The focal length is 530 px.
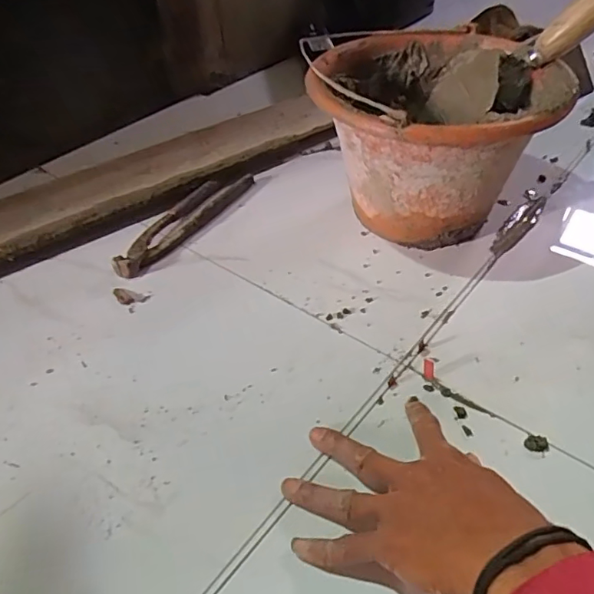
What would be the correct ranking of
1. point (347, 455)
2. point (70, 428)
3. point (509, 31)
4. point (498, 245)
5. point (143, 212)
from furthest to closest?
point (509, 31) → point (143, 212) → point (498, 245) → point (70, 428) → point (347, 455)

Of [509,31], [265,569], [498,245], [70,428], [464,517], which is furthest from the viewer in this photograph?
[509,31]

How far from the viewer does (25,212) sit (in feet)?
2.121

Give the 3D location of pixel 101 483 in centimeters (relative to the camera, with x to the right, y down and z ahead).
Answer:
(-14.5, 13.8, 39.4)

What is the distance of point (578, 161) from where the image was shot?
2.309ft

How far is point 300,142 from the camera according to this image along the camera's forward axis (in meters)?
0.752

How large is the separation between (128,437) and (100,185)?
0.386m

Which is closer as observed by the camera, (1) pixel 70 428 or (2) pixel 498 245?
(1) pixel 70 428

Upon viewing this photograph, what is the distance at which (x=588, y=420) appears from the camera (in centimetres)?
41.7

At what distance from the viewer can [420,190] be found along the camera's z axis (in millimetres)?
519

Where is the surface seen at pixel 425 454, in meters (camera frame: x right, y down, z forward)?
(0.083, 0.102, 0.343)

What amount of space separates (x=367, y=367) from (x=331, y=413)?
0.057 metres

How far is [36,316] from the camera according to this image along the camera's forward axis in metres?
0.531

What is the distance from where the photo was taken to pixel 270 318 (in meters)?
0.517

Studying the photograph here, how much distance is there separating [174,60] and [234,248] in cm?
63.1

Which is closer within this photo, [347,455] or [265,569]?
[265,569]

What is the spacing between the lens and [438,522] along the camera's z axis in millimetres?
284

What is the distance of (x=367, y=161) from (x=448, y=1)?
1.131 meters

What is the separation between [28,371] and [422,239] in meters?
0.408

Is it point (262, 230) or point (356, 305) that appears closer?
point (356, 305)

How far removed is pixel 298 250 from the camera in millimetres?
590

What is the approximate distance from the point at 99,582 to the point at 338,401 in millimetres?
213

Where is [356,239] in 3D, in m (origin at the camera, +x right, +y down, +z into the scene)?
(0.068, -0.066, 0.604)
